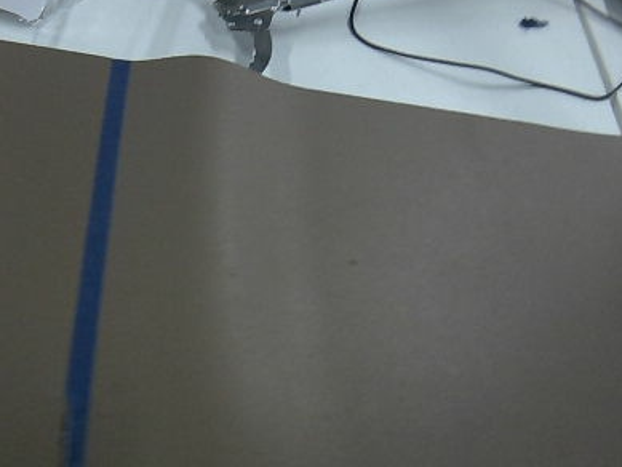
Prompt: Find the depth of the surface at (410, 459). I need it in cm. No need to be exact. Return JSON.
Response: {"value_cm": 31}

Prompt: Which of the two, the surface at (523, 173) or the surface at (227, 440), is further from the camera? Return JSON.
Response: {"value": "surface at (523, 173)"}

Prompt: Who's closer to the camera, the surface at (501, 275) or the surface at (32, 415)? Return JSON.
Response: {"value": "surface at (32, 415)"}

Prompt: What is the true 3D distance from the surface at (32, 415) to the surface at (8, 69), in cm? No need to be exact. Return JSON.
Response: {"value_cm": 19}

Prompt: I'd like the distance from the camera to the surface at (245, 147). I need it in cm. No need to be exact. Return JSON.
Response: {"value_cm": 38}

Prompt: What is the distance between the camera and the surface at (8, 69), in cm? No need to be exact. Return JSON.
Response: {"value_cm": 38}

Prompt: How much distance lies between the surface at (410, 459) and the surface at (501, 275), point to point, in cm? No need to be exact. Return JSON.
Response: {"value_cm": 11}

